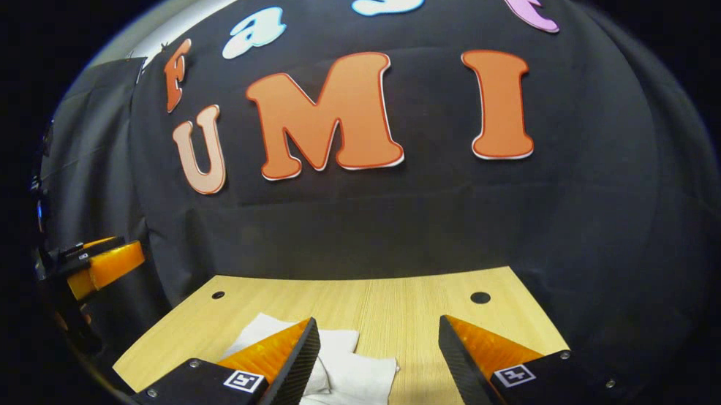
**Question:** Would you say the wooden table at (x=407, y=311) sits under 0.3 metres away from the camera?
**Answer:** No.

**Question:** Estimate the distance from the camera to the black cloth wall at (x=371, y=230). (in m)
**Answer:** 0.601 metres.

**Question:** How much further from the lens than pixel (x=406, y=189) is pixel (x=263, y=288) (m)?
**Answer:** 0.138 metres.

